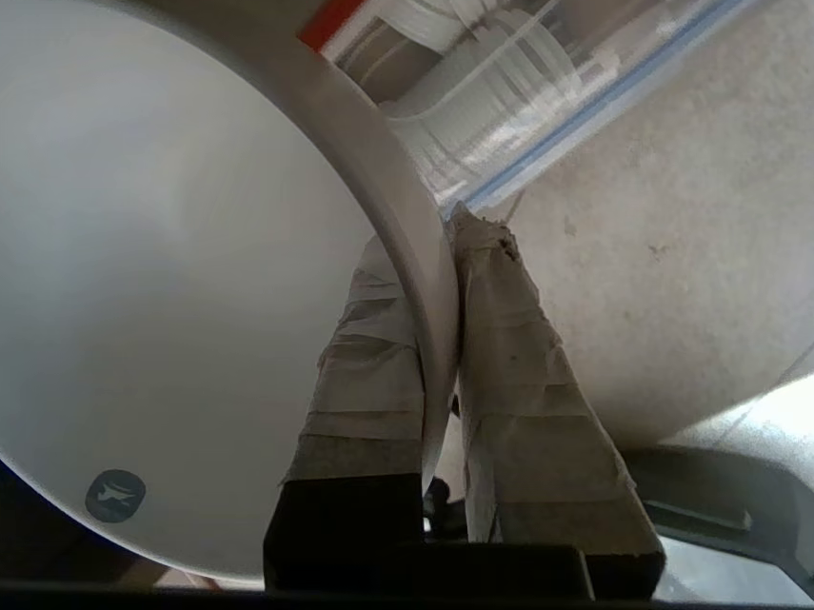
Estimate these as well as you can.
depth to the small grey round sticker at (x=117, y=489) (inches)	5.1
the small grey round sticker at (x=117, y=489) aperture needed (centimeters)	1.1
